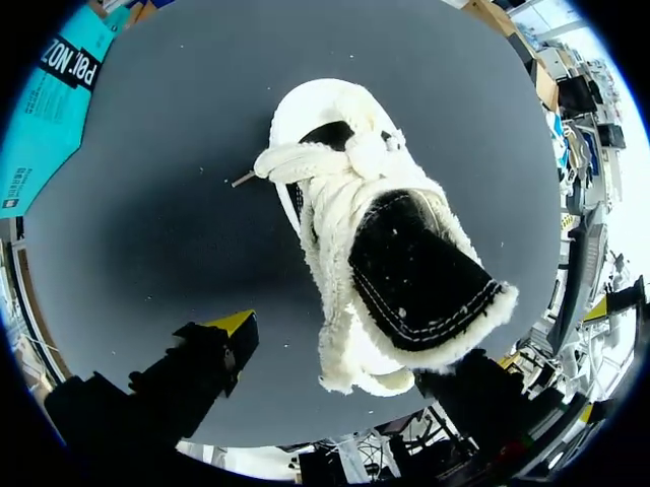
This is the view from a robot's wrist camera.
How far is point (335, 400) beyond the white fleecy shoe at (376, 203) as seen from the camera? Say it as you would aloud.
One hundred twelve millimetres.
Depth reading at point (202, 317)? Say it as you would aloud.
One hundred sixty millimetres.
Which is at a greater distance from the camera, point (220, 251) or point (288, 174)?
Point (220, 251).
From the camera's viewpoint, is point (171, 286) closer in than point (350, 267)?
No.
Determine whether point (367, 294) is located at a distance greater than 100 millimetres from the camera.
No.
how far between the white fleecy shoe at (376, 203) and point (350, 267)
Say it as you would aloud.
Twenty-eight millimetres.
